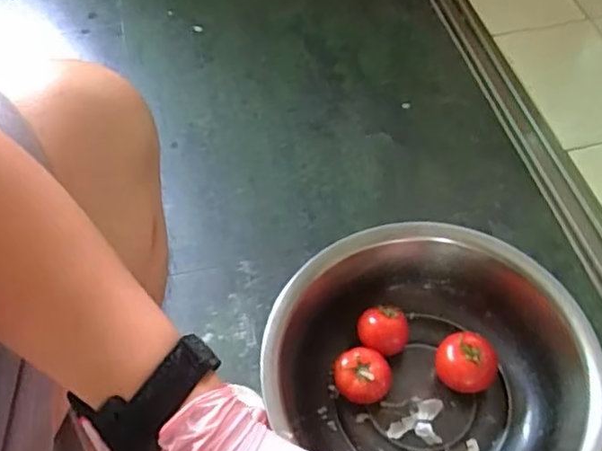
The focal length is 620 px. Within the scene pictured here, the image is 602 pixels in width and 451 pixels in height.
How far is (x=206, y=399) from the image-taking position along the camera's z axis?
30.1cm

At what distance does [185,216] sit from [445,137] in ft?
1.44

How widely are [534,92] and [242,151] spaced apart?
54.3 centimetres

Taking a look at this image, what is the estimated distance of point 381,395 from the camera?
74.8 cm

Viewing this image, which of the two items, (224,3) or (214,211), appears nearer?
(214,211)

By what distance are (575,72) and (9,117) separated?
1.06m

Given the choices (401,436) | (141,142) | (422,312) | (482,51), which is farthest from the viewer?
(482,51)

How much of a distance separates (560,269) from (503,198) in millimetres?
131

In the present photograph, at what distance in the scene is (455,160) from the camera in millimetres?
998

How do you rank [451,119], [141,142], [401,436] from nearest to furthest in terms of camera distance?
[141,142] → [401,436] → [451,119]

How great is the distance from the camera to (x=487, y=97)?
1.09m

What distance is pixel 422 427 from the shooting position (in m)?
0.76

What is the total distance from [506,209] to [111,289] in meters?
0.74

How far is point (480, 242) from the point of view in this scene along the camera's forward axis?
2.604 feet

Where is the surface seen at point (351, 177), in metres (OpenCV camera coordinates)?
(0.081, -0.077, 0.997)

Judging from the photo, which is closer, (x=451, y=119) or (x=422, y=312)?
(x=422, y=312)

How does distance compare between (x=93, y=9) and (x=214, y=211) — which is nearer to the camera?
(x=214, y=211)

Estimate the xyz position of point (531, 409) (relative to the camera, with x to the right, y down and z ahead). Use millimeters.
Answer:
(279, 223, 757)

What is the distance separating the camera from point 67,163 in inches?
15.36

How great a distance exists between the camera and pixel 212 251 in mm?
912

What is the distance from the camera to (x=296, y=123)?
105.7cm

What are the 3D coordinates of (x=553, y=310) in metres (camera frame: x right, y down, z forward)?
(0.310, 0.104, 0.765)

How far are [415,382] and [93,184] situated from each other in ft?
1.75
